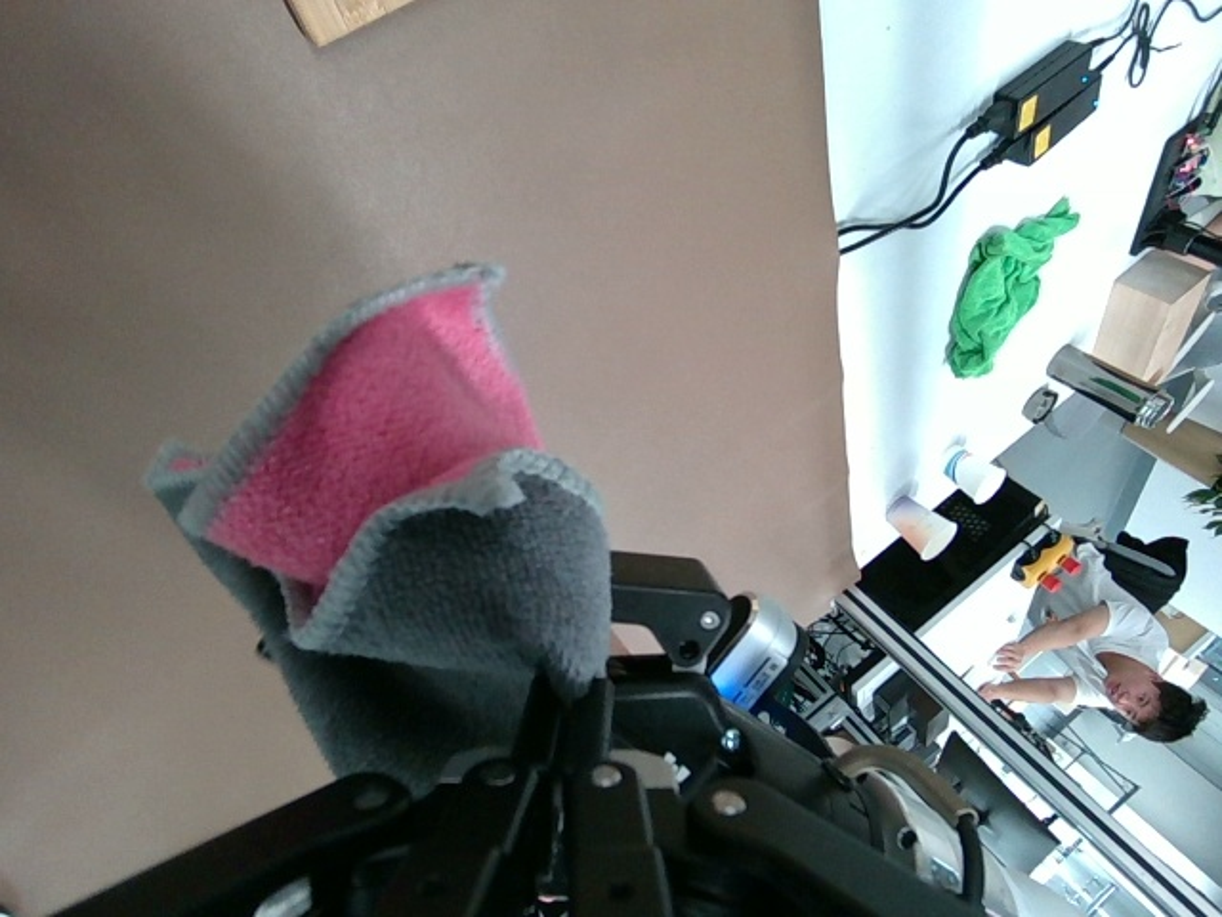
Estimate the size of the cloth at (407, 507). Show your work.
Physical size ≈ 8.1 cm
Edge pixels: (306, 350), (524, 689)
Size in the image = sqrt((524 - 306)^2 + (689 - 350)^2) = 403 px
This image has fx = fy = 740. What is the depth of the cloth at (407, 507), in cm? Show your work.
Depth = focal length * physical size / size in the image = 740 * 8.1 / 403 = 14.9 cm
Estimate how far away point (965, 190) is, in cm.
78.9
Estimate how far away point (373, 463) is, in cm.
14.3
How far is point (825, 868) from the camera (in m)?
0.095
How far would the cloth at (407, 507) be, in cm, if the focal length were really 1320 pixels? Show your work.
Depth = focal length * physical size / size in the image = 1320 * 8.1 / 403 = 26.5 cm
